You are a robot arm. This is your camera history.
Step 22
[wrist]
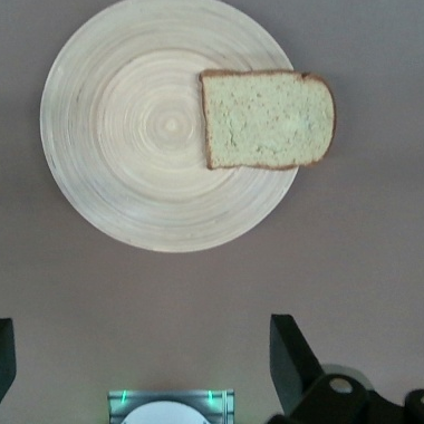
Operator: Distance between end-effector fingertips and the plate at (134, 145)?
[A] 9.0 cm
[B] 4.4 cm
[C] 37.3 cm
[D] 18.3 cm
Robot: [C] 37.3 cm
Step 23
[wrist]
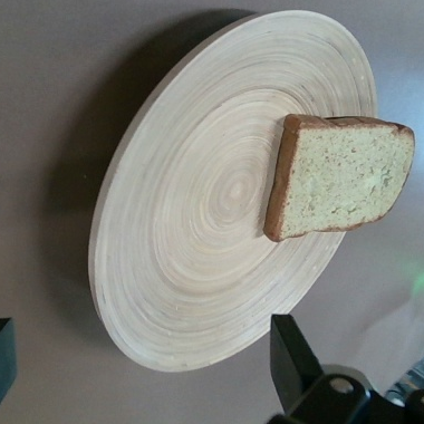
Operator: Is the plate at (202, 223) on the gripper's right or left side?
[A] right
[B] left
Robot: [A] right
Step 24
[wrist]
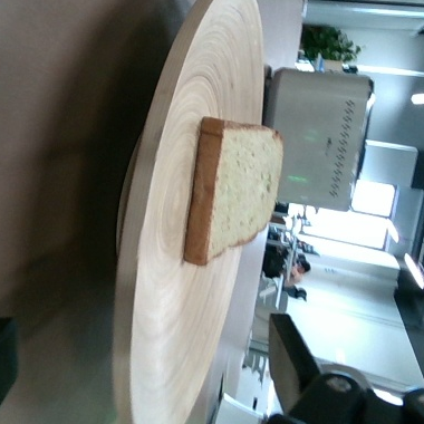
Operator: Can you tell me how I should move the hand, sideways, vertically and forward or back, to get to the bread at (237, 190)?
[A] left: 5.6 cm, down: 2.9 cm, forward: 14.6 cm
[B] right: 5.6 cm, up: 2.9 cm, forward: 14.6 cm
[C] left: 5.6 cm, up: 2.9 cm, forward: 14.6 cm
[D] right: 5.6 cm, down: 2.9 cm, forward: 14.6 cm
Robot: [B] right: 5.6 cm, up: 2.9 cm, forward: 14.6 cm
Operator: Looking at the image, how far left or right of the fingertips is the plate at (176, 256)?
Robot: right: 1.3 cm
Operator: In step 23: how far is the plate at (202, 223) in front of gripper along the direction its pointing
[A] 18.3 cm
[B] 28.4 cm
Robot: [A] 18.3 cm
